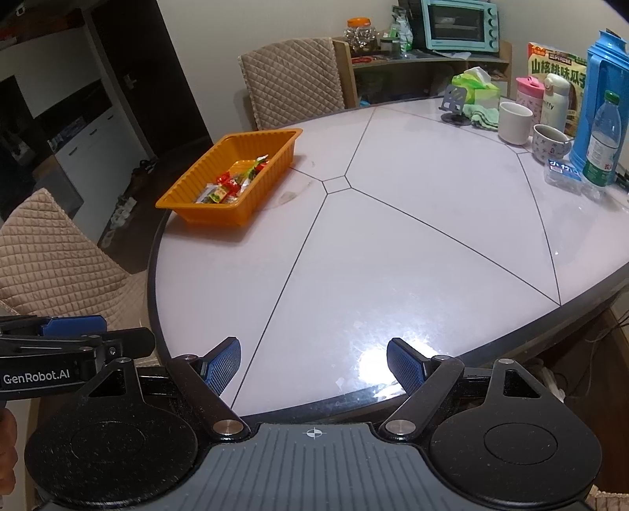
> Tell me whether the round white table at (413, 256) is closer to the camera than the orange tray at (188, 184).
yep
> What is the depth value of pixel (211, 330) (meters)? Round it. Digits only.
0.38
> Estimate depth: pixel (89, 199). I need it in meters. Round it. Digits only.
1.85
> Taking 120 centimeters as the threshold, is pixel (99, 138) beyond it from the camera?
yep
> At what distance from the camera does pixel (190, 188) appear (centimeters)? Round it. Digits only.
57
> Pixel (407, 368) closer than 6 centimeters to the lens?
nope
